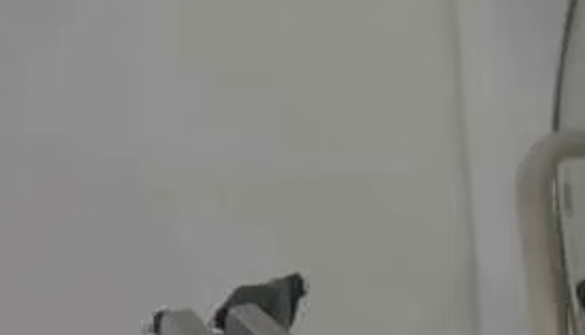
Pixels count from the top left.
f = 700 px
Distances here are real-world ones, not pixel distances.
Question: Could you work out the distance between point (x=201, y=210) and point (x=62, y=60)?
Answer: Roughly 151 mm

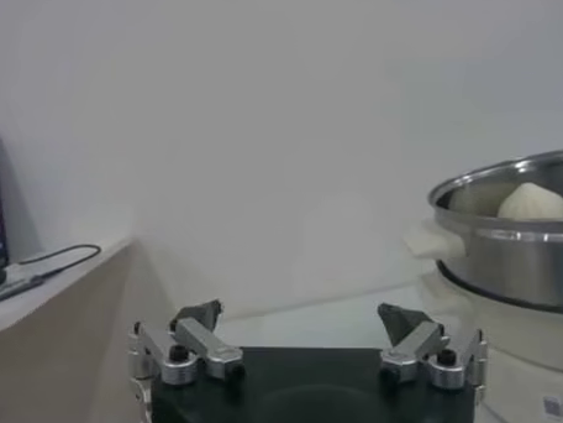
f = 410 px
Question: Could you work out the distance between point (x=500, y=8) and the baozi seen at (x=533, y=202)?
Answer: Roughly 376 mm

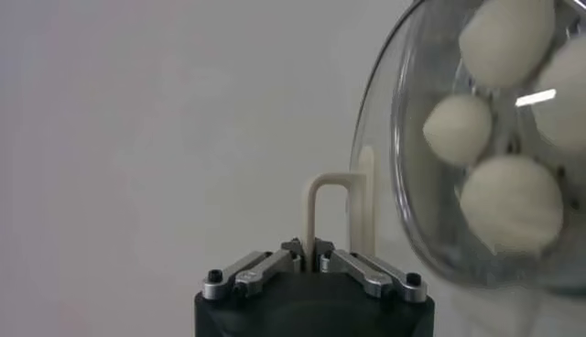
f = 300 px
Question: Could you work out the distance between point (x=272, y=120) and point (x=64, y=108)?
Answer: Roughly 386 mm

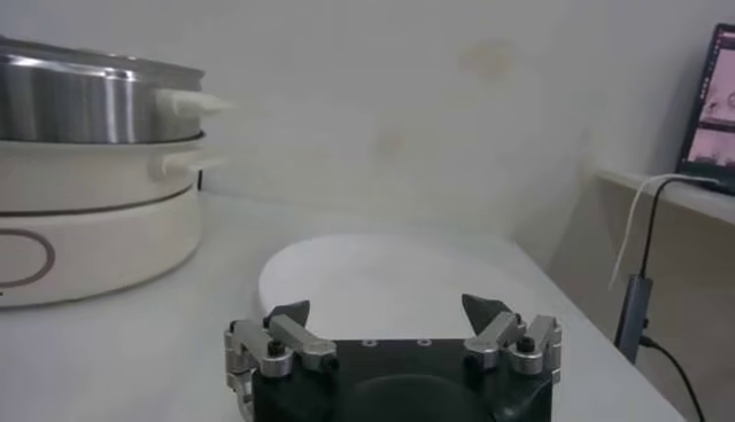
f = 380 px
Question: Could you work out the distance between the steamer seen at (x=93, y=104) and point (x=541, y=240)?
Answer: Roughly 738 mm

